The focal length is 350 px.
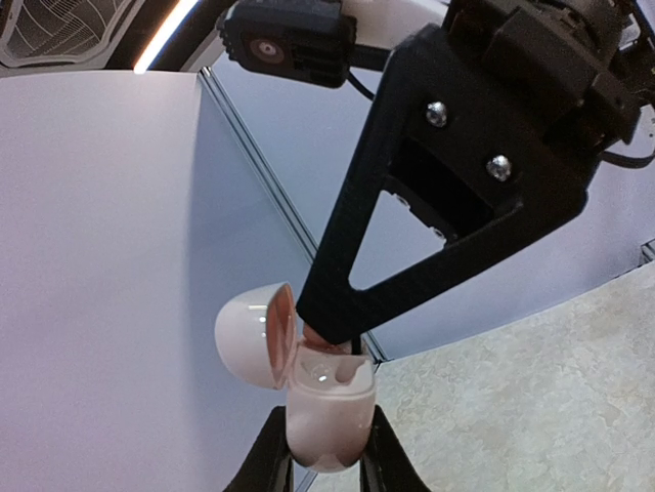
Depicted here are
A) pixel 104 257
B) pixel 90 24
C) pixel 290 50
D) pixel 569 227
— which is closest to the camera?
pixel 290 50

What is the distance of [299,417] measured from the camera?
0.066 metres

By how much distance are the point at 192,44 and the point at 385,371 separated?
2565 mm

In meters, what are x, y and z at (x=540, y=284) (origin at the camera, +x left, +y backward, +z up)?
(-0.491, -0.681, -0.099)

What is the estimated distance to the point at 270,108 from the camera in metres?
0.837

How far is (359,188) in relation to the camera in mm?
85

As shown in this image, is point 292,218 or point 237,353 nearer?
point 237,353

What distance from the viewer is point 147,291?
528 millimetres

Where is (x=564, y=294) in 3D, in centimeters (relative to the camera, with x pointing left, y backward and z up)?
(-54.8, -65.9, -12.3)

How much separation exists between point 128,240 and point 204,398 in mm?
297

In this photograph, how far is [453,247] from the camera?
0.083m

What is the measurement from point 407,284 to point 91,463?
1.674 feet

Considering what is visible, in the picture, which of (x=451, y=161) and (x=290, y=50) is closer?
(x=451, y=161)

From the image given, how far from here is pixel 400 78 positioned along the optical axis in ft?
0.265

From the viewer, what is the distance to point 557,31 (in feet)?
0.208

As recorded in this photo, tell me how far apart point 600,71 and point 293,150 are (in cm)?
82.6

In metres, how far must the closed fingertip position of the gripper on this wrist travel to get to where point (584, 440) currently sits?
0.443

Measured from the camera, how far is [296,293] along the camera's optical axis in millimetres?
818

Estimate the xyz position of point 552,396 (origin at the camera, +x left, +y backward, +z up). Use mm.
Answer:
(-346, -414, -235)

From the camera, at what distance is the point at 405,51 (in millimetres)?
77

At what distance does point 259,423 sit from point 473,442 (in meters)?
0.375

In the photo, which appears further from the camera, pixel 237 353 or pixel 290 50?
pixel 290 50

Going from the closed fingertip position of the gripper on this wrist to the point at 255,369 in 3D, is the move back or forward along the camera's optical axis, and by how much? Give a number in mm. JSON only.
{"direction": "back", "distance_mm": 23}

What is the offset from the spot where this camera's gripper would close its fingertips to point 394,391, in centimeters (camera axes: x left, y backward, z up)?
(-15.4, -61.2, -27.6)

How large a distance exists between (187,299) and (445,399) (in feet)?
1.662

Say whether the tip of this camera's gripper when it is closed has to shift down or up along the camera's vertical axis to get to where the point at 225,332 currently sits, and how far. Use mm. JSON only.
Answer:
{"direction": "up", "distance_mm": 32}

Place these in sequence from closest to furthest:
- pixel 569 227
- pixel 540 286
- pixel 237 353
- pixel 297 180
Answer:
pixel 237 353 < pixel 569 227 < pixel 540 286 < pixel 297 180
